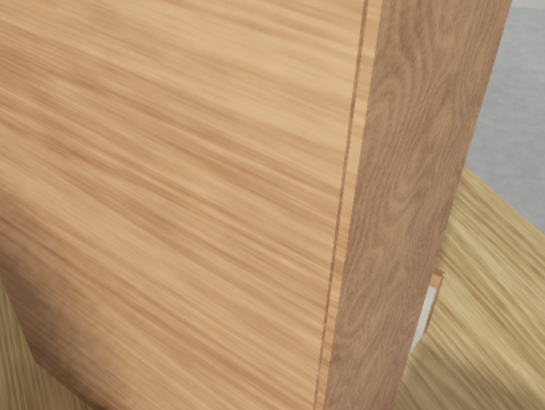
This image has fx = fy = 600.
Question: depth check: the point at (400, 225) vs the point at (516, 200), which is farther
Answer: the point at (516, 200)

Question: Find the distance between the point at (493, 390) and the point at (194, 377). Round it.
Answer: ~0.42 meters

Question: Find how much deeper the point at (51, 265) is than the point at (441, 31) in this image. Round it.
Answer: ~0.25 meters

